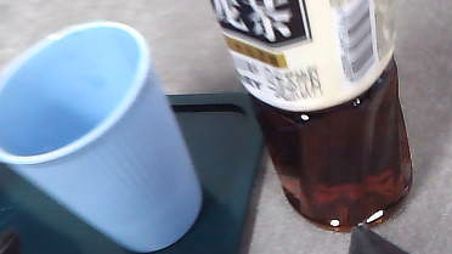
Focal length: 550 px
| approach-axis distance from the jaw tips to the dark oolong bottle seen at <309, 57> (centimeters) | 6.0 |
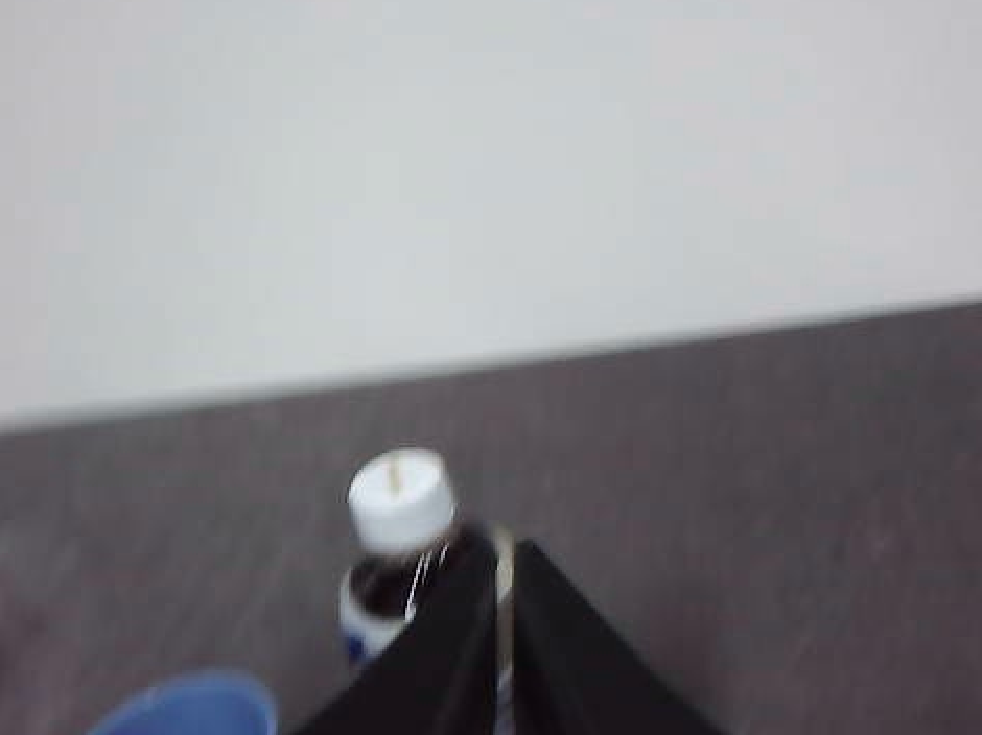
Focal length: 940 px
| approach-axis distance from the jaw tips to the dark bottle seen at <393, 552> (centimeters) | 13.2 |
